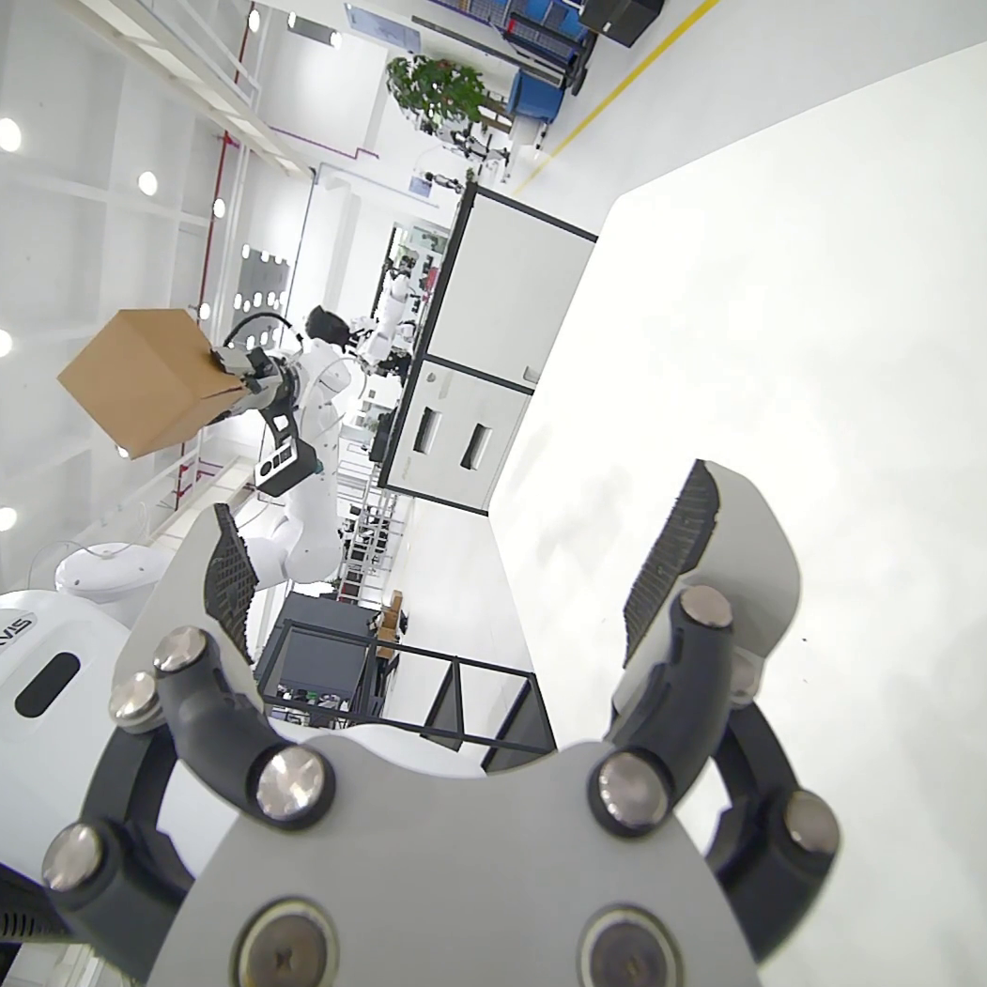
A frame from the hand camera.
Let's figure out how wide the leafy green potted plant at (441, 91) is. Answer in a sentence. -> The breadth of the leafy green potted plant at (441, 91) is about 67.4 cm.
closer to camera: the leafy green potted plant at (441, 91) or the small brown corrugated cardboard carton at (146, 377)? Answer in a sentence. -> For the leafy green potted plant at (441, 91) versus the small brown corrugated cardboard carton at (146, 377), closer to the camera is the small brown corrugated cardboard carton.
